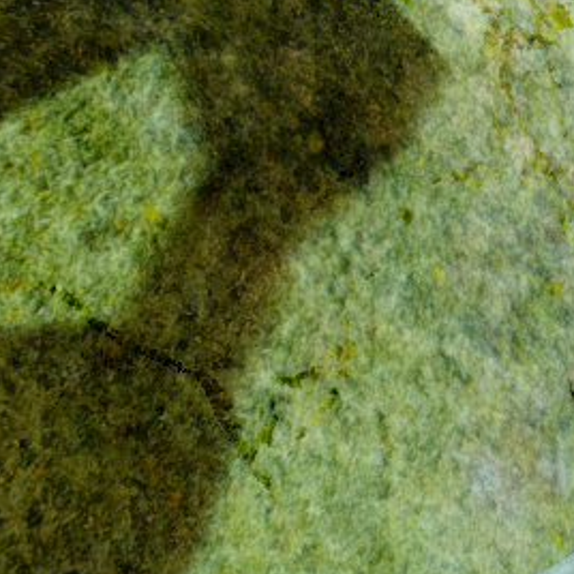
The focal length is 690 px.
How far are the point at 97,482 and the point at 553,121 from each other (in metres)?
2.31

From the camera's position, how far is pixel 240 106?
2.27 metres

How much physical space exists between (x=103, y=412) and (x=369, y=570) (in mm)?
913

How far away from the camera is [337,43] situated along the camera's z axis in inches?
99.3

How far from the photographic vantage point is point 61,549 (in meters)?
1.93

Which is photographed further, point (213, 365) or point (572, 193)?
point (572, 193)

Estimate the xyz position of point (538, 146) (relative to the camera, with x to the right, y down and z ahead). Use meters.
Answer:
(1.12, -0.62, 2.87)

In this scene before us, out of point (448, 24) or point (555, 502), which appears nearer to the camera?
point (555, 502)

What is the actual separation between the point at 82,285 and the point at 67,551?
64 centimetres

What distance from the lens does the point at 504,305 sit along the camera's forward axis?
2.62m

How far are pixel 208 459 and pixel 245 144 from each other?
3.12ft

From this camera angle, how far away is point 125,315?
6.72 ft

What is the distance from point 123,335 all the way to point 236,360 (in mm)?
346

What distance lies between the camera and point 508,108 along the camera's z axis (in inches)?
112

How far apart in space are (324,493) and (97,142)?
1.23m

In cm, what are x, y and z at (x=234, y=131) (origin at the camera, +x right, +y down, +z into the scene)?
(-17, -52, 225)

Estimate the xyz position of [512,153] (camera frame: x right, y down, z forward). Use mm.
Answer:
(975, -575, 2803)

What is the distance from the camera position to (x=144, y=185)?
6.86 feet

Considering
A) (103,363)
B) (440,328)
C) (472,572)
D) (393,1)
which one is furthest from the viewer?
(393,1)

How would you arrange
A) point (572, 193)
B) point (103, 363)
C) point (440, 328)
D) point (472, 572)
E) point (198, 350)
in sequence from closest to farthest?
1. point (103, 363)
2. point (198, 350)
3. point (472, 572)
4. point (440, 328)
5. point (572, 193)

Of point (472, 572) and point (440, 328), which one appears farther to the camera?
point (440, 328)

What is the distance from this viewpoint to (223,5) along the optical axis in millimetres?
2289

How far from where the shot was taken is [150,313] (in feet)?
6.83
